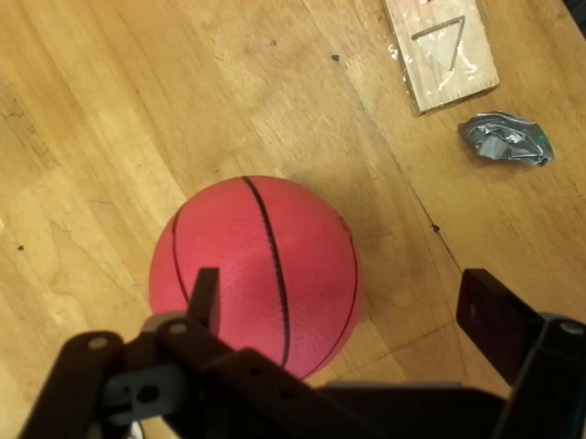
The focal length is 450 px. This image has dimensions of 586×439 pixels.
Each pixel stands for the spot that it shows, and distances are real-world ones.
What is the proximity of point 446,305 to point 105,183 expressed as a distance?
0.284m

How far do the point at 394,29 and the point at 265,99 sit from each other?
0.101 m

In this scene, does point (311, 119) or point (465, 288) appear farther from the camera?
point (311, 119)

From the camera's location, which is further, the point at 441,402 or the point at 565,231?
the point at 565,231

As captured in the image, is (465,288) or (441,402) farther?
(465,288)

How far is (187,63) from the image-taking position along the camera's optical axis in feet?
1.116

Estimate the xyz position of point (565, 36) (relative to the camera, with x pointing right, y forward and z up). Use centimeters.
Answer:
(18.1, 31.6, 12.3)

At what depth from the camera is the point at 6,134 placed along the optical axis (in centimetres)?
36.0

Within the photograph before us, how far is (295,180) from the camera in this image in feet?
1.127

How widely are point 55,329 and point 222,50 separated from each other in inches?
10.83

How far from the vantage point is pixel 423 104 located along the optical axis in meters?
0.317

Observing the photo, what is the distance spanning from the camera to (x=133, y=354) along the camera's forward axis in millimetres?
108

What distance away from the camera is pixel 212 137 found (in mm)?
345

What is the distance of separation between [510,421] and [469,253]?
27.5 cm

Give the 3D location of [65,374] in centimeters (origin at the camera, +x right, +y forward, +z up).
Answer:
(-4.8, 9.1, -3.3)

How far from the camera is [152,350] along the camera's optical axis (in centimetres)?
10.9

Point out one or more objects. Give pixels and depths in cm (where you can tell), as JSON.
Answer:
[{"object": "ball", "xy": [260, 243]}, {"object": "wrapped wooden tray", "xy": [453, 85], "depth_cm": 31.4}]

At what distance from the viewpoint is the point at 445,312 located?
1.129ft
